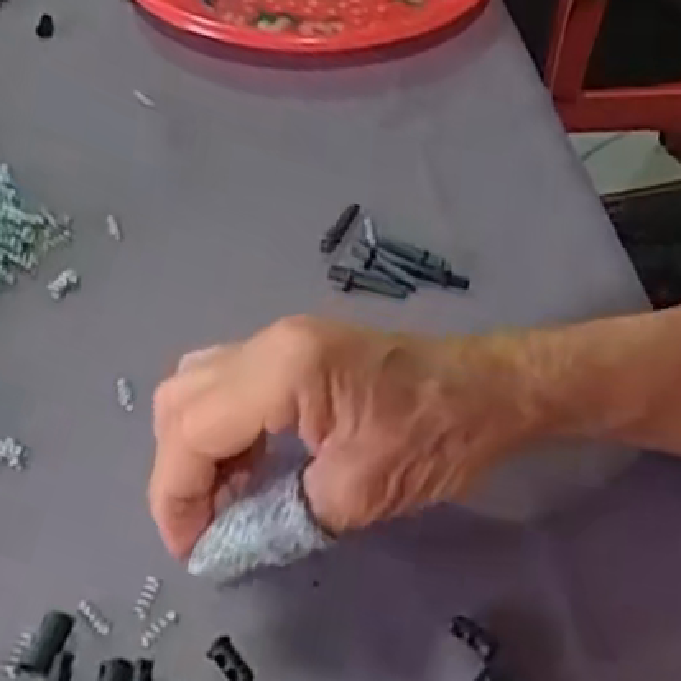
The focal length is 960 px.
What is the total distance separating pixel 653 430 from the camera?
318mm

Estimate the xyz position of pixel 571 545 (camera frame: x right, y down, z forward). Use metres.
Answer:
(0.080, 0.071, 0.337)

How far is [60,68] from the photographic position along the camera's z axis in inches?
21.36

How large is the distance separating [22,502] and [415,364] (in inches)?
6.27

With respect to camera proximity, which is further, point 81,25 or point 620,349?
point 81,25

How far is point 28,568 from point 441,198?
0.239 m

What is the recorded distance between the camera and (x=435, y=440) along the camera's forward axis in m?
0.282

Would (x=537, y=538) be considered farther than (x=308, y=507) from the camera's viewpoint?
Yes

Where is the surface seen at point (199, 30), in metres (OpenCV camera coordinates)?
(-0.077, -0.170, 0.521)

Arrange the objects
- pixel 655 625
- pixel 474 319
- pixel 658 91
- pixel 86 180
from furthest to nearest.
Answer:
pixel 658 91
pixel 86 180
pixel 474 319
pixel 655 625

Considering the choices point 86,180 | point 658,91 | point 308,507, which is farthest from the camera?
point 658,91

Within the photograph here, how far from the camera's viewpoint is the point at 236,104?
1.657ft

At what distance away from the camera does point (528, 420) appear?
292 millimetres

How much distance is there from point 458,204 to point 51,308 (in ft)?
0.613

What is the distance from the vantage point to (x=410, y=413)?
280mm

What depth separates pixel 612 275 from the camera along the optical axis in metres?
0.417

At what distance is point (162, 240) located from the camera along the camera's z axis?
1.436 ft

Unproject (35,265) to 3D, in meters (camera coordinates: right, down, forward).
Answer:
(-0.134, -0.034, 0.432)

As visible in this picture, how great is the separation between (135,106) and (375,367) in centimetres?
28.7

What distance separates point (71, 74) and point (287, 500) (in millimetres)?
347

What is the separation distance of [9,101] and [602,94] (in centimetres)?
50.2

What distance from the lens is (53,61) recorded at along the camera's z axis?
545 mm
